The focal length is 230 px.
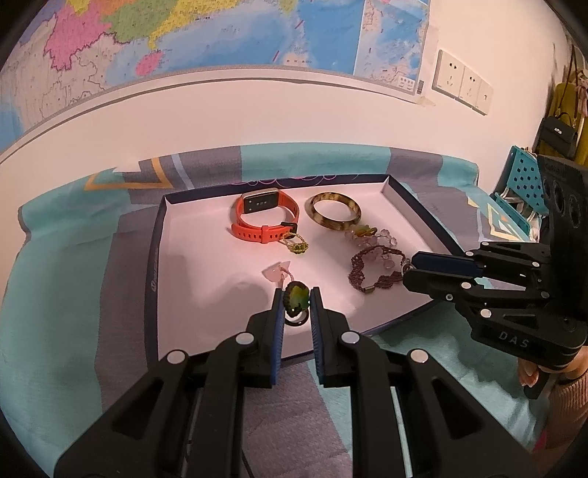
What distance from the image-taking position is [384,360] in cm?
6.6

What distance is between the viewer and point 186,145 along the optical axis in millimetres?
262

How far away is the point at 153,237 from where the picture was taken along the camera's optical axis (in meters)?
0.169

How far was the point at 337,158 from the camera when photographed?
12.95 inches

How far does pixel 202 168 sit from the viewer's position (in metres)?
0.271

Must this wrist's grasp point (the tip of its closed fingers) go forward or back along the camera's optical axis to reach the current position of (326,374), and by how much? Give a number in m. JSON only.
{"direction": "back", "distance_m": 0.065}

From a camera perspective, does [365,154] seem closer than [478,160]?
Yes

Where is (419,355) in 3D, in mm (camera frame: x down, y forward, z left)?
(43, 65, -45)

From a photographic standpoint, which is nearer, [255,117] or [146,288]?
[146,288]

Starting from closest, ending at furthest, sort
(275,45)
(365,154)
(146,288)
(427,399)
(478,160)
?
(427,399) < (146,288) < (275,45) < (365,154) < (478,160)

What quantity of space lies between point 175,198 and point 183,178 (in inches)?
2.53

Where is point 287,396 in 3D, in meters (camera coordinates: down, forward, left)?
(0.107, 0.125, 0.006)

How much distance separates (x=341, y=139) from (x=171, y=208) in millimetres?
268

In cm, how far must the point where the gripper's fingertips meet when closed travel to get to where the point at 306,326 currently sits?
4.7

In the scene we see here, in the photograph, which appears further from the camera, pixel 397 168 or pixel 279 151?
pixel 397 168

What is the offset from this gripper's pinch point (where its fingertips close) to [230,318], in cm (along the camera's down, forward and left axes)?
(2.7, 2.9, 4.9)

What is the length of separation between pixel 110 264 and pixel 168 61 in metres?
0.241

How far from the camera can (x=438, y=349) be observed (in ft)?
0.498

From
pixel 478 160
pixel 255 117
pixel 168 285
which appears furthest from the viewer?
pixel 478 160

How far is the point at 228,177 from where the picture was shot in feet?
0.955

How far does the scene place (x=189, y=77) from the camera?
0.202 meters

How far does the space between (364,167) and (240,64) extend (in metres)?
0.251

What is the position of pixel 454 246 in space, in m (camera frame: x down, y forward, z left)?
(0.011, 0.211, -0.181)

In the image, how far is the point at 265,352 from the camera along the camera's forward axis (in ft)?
0.249

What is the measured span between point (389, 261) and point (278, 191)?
0.139 meters

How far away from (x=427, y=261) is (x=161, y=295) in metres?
0.209

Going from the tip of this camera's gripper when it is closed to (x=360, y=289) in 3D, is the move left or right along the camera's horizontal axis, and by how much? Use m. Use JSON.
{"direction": "right", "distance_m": 0.058}
